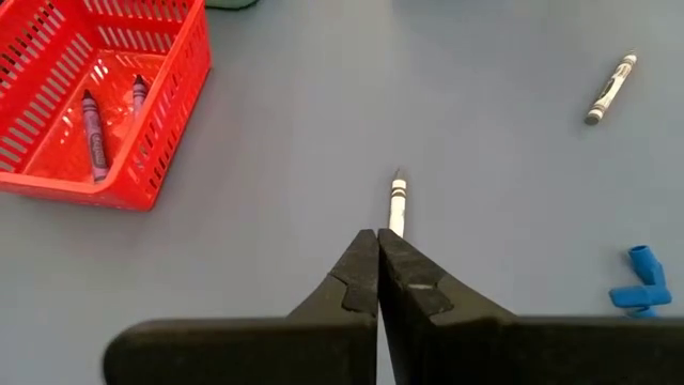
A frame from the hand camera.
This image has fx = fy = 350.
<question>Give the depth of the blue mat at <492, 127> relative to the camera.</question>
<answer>~242 millimeters</answer>
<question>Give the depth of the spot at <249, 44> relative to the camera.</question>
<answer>~275 millimeters</answer>
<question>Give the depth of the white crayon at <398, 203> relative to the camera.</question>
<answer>~207 millimeters</answer>
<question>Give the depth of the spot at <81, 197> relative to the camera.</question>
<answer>~175 millimeters</answer>
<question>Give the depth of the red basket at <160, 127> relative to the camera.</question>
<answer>~195 millimeters</answer>
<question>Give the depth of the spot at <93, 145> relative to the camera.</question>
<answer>~216 millimeters</answer>
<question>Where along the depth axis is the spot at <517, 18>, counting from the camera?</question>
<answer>~296 millimeters</answer>
